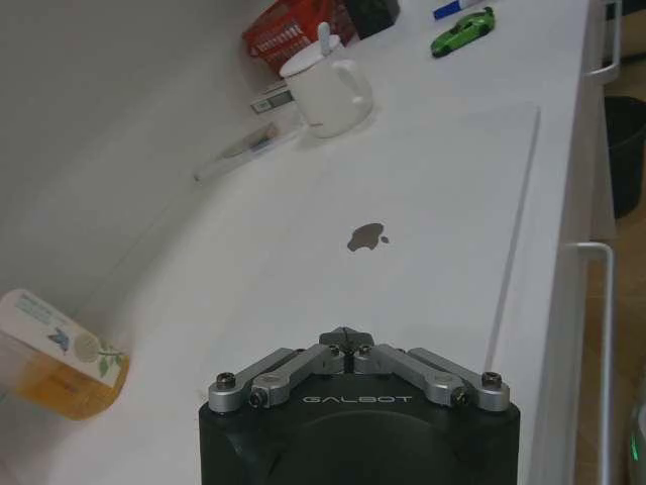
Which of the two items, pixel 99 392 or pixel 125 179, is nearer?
pixel 99 392

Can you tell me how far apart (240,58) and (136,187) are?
40.3cm

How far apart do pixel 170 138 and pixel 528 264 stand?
0.651 meters

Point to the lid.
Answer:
(404,201)

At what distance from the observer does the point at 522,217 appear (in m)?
0.286

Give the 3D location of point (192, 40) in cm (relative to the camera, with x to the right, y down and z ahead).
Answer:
(-25.4, -40.2, 77.6)

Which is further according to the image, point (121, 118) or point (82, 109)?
point (121, 118)

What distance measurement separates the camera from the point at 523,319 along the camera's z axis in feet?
0.771

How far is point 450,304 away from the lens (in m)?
0.261

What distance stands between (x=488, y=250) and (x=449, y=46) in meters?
0.418

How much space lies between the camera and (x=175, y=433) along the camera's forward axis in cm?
31.5

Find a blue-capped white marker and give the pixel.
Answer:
[454,9]

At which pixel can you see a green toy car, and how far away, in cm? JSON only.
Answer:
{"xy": [462, 31], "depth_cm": 56.2}

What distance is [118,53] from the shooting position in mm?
650

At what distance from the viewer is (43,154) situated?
0.564m

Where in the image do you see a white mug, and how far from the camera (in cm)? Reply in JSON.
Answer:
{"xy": [328, 91], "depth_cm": 52.2}

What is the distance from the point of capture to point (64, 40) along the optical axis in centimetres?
58.5

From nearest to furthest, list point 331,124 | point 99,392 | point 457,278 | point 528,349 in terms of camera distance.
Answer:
point 528,349, point 457,278, point 99,392, point 331,124

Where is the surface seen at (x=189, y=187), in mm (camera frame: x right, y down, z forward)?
(-242, -107, 725)

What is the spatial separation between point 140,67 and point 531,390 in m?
0.739

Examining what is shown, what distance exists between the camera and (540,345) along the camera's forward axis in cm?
22.1
